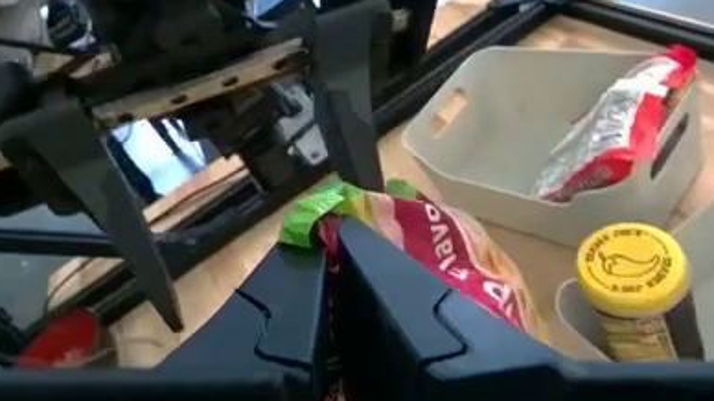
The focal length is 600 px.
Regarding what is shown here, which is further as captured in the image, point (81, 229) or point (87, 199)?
point (81, 229)

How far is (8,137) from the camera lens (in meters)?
0.171

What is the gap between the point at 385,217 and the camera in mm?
120

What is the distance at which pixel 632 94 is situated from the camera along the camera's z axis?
413 mm

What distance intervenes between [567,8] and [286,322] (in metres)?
0.697

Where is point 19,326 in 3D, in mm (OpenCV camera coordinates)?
(-380, 143, 646)

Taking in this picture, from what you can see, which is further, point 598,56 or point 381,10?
point 598,56

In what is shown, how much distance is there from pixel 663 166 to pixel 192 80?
33.4 centimetres

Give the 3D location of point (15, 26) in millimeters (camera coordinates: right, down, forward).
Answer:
(-985, -499, 1585)

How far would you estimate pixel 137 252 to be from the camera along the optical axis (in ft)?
0.573

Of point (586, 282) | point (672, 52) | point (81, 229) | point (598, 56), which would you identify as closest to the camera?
point (586, 282)

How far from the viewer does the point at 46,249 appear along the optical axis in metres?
0.600

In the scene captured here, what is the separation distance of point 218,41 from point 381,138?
49.0cm

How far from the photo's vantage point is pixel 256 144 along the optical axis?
63.7cm

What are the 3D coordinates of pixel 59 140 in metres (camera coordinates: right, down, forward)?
(-0.093, -0.018, 0.176)

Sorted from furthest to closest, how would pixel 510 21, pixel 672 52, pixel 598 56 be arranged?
pixel 510 21 > pixel 598 56 > pixel 672 52

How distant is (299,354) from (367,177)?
0.134 metres

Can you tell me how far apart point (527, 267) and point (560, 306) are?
0.130 meters

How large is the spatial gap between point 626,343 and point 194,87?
0.255 m

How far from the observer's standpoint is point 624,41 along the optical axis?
61.3 centimetres

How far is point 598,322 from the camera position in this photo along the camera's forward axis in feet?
1.180

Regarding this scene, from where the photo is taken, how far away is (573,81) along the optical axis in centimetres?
52.3

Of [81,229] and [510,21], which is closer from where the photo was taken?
[81,229]
